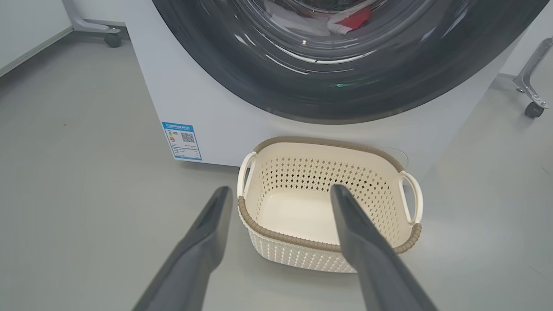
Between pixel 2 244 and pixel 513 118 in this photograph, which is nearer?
pixel 2 244

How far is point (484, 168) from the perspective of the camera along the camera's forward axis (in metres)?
0.700

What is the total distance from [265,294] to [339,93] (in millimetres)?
361

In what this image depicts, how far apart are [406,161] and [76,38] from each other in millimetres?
1421

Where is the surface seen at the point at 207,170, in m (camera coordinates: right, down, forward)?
(-0.171, 0.039, 0.627)

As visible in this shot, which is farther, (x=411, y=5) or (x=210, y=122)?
(x=210, y=122)

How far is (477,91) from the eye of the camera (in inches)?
15.93

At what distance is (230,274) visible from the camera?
45.2cm

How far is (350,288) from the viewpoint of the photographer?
44.7 cm

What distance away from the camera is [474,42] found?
12.36 inches

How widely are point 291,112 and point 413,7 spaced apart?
0.222 meters

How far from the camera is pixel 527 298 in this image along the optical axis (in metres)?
0.447

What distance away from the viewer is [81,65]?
3.142 ft

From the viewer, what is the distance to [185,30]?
14.10 inches

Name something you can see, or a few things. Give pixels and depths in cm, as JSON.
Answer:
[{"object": "washing machine", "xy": [216, 108], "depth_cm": 48.3}, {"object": "blue label", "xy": [182, 140], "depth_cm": 55.6}]

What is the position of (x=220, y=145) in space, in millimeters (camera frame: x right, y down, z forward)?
(-121, -21, 554)

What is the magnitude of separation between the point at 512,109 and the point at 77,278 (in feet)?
4.719

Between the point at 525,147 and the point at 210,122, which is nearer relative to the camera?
the point at 210,122
